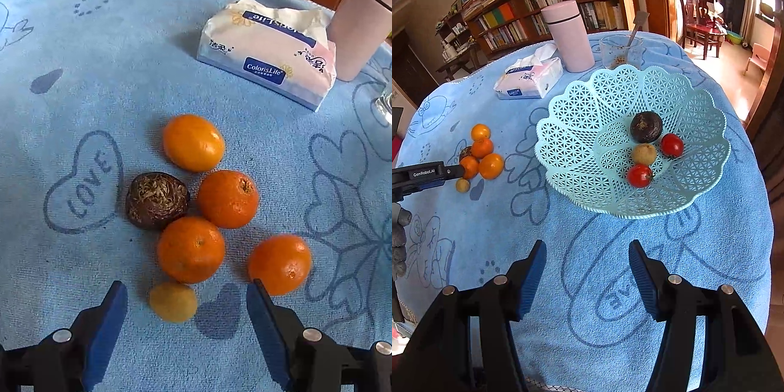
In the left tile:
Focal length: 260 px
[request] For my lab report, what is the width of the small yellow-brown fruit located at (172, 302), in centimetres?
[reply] I'd say 2.9 centimetres.
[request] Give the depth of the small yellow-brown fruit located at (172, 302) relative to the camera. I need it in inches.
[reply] Its depth is about 5.5 inches.
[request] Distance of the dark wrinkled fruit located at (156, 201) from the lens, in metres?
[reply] The depth is 0.154 metres.
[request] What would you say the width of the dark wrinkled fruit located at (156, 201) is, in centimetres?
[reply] Close to 3.8 centimetres.
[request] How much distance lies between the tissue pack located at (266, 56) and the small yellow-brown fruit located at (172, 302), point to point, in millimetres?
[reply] approx 207 millimetres
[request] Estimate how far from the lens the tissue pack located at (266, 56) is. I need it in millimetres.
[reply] Looks like 183 millimetres.
